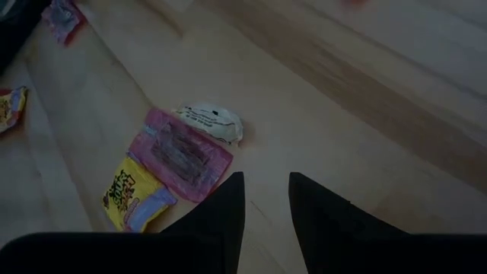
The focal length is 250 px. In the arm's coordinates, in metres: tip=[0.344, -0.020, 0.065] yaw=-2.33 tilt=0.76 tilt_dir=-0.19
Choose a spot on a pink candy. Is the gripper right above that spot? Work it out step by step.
Pink candy: pixel (182, 152)
Where the gripper would land: (310, 191)
Error right in the image ≈ -0.109 m
Error up in the image ≈ 0.035 m
Image right, in the arm's axes = (cos(yaw), sin(yaw)) = (cos(-2.33), sin(-2.33)) = (-0.688, -0.725)
Image up, in the arm's axes = (-sin(yaw), cos(yaw)) = (0.725, -0.688)
Move = error right * image right + error up * image up = -0.109 * (-0.688, -0.725) + 0.035 * (0.725, -0.688) = (0.100, 0.055) m
Goal = tip + move = (0.344, -0.020) + (0.100, 0.055) = (0.444, 0.035) m
Distance to move = sqrt(0.100^2 + 0.055^2) = 0.114 m
Lined up (within 0.02 m)? 0.114 >= 0.02, so no
